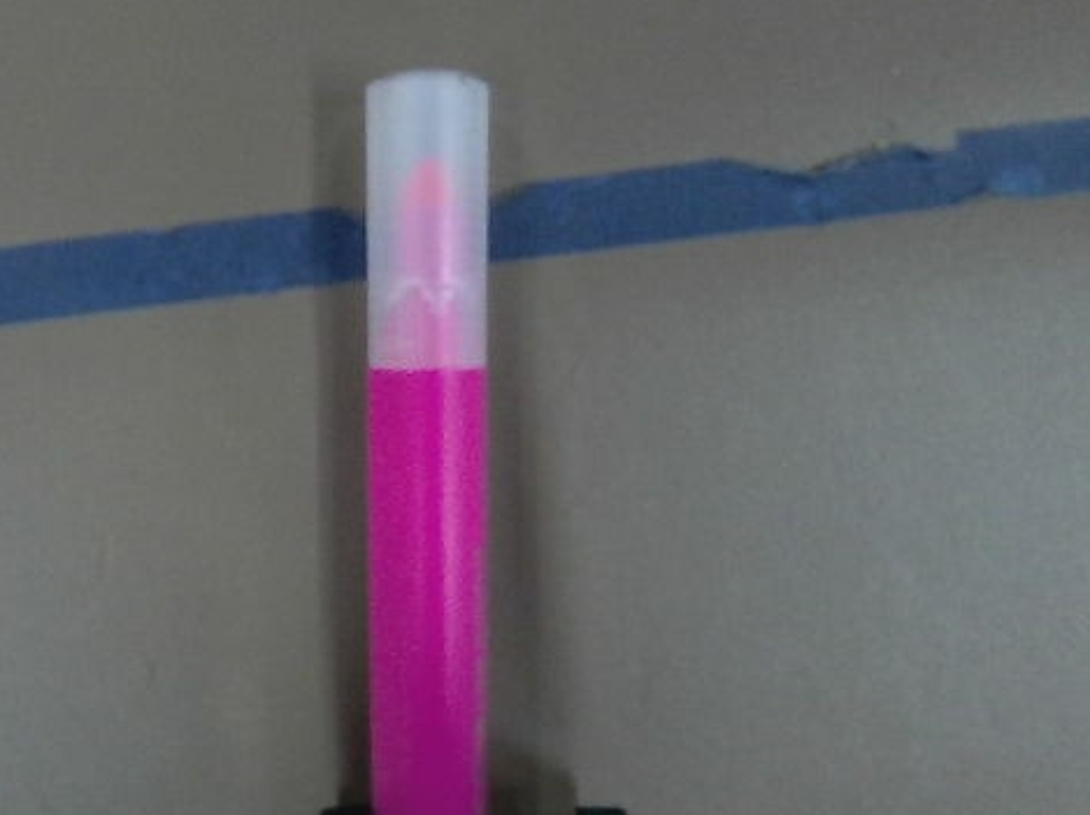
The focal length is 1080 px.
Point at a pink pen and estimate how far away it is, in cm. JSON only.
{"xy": [426, 114], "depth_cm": 13.1}
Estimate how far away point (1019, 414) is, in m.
0.153
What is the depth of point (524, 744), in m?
0.155
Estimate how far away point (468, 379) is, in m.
0.138
